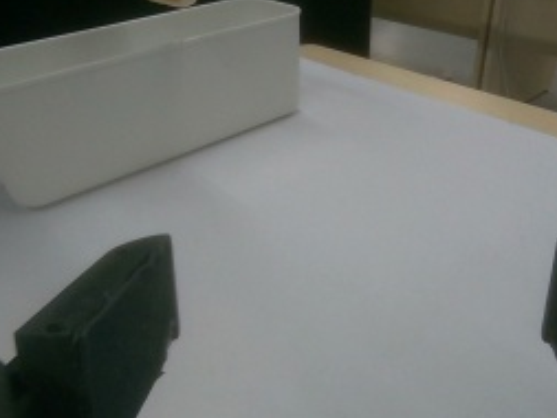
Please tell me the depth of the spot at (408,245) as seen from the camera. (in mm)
298 millimeters
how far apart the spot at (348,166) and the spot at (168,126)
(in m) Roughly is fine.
0.15 meters
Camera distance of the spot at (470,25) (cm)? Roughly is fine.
171 centimeters
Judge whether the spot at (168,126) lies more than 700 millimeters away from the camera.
no
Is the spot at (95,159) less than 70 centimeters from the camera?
yes
